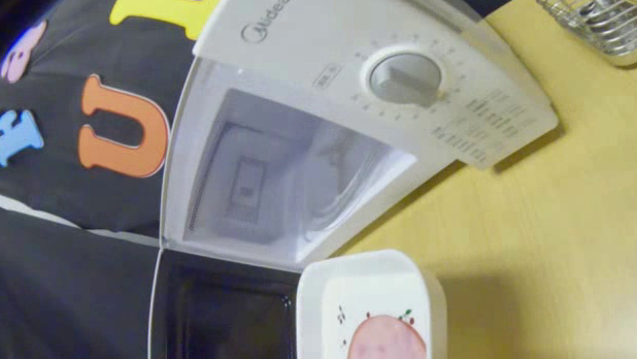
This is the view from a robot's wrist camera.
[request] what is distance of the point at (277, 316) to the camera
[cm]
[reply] In this image, the depth of the point at (277, 316) is roughly 43.7 cm.
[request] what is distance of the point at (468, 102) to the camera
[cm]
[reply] In this image, the depth of the point at (468, 102) is roughly 19.0 cm.
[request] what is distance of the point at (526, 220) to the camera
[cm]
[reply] In this image, the depth of the point at (526, 220) is roughly 20.9 cm.
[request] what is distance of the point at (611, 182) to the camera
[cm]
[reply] In this image, the depth of the point at (611, 182) is roughly 15.5 cm.
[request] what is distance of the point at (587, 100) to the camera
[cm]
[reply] In this image, the depth of the point at (587, 100) is roughly 19.4 cm.
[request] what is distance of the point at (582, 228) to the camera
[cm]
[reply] In this image, the depth of the point at (582, 228) is roughly 16.3 cm.
